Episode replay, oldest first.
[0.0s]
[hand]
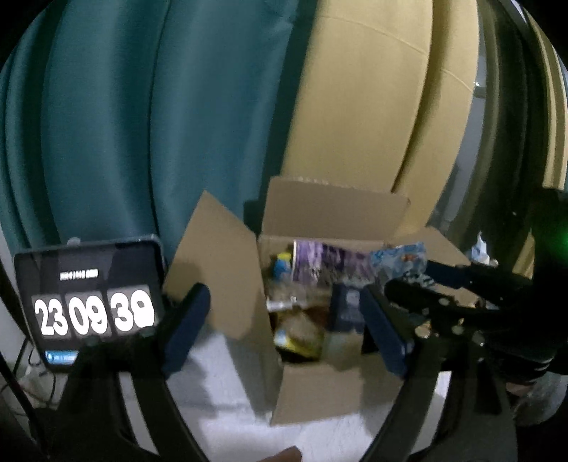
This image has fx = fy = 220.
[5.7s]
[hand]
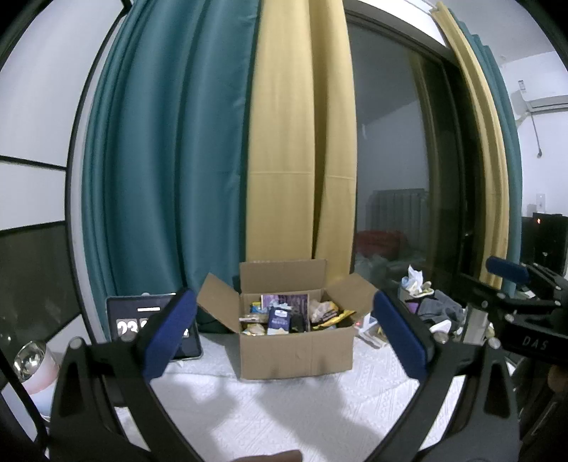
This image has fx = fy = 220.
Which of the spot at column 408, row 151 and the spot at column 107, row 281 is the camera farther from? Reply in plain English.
the spot at column 408, row 151
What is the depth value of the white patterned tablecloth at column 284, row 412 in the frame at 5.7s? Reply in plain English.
Estimated at 324 millimeters.
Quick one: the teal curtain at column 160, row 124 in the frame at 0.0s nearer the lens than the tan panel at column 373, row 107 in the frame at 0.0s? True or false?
true
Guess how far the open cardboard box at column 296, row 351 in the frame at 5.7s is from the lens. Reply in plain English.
Close to 423 millimeters.
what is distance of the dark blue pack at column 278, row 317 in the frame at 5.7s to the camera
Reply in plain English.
It's about 496 millimeters away.
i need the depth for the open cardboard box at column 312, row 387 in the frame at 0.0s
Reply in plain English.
Maybe 168 millimeters.
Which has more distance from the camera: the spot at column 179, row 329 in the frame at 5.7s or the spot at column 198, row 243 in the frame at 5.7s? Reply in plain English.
That would be the spot at column 198, row 243 in the frame at 5.7s.
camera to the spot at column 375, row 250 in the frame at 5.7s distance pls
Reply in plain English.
998 millimeters or so.
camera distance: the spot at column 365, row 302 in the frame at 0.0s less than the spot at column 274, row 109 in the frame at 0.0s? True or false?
true
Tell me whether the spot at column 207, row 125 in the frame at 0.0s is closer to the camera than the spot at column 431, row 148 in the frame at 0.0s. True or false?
true
